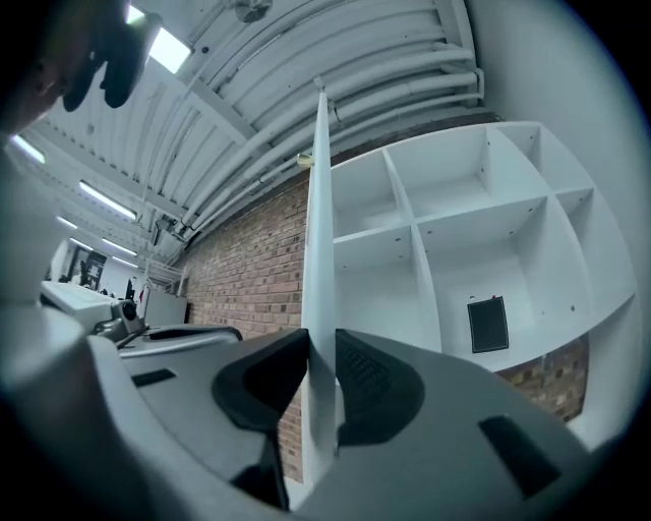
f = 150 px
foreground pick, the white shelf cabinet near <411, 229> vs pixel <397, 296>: The white shelf cabinet near <411, 229>.
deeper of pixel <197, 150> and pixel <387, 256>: Pixel <197, 150>.
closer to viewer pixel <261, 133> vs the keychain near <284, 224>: Not found.
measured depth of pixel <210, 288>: 1348 millimeters.
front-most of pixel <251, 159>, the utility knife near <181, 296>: No utility knife in view.
